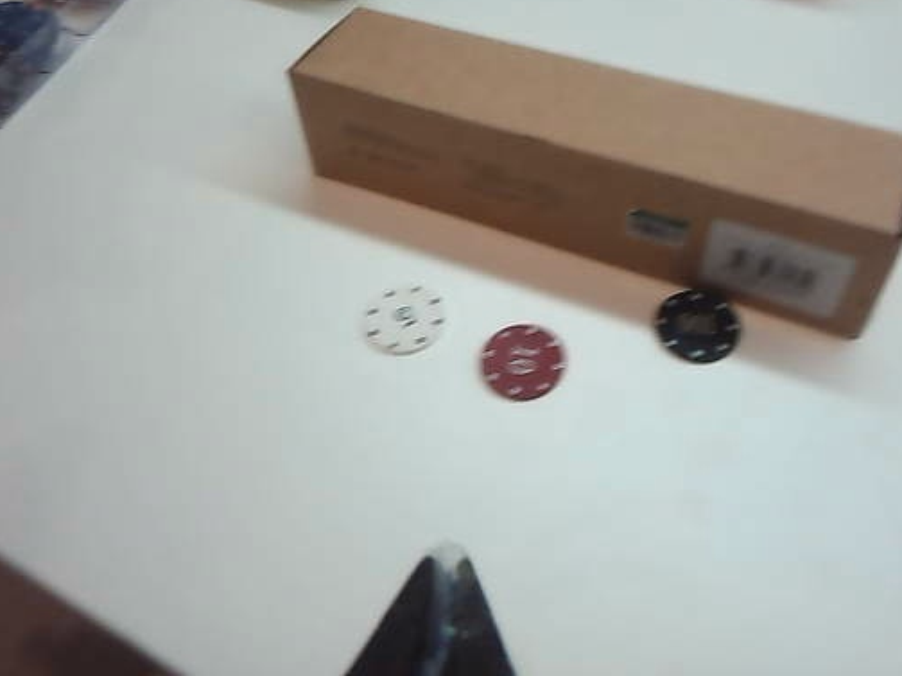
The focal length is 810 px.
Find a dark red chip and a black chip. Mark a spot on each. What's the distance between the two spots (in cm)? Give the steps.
Dark red chip: pixel (520, 361), depth ≈ 36.3 cm
Black chip: pixel (696, 321), depth ≈ 37.3 cm
Offset in the image plane ≈ 8.2 cm
Depth offset = 37.3 − 36.3 = 1.0 cm
Distance = √(offset in the image plane² + depth offset²) = √(8.2² + 1.0²) = 8.3 cm
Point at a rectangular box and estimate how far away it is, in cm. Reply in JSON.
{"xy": [771, 205], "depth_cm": 33.4}
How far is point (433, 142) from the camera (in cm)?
39.2
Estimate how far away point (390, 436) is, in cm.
34.2
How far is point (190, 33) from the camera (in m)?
0.540
